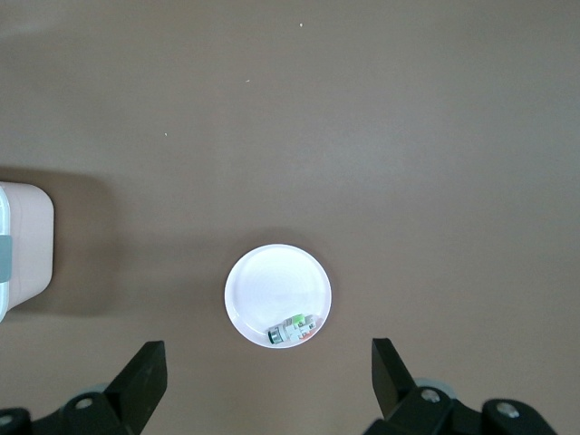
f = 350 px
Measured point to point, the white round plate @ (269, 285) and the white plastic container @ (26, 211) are 39.5 cm apart.
